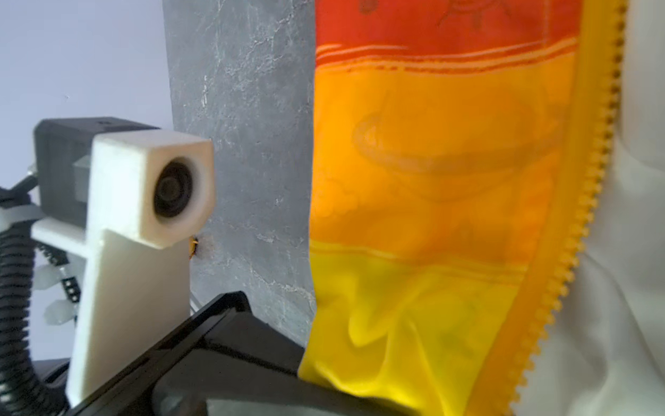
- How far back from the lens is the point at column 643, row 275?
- 0.095 m
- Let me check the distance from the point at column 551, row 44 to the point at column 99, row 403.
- 0.168 m
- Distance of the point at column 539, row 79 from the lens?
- 0.103 m
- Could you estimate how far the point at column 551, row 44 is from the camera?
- 0.099 m
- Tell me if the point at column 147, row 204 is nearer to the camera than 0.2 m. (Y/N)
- Y
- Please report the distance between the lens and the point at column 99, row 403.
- 0.113 m
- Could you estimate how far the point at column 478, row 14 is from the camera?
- 0.109 m
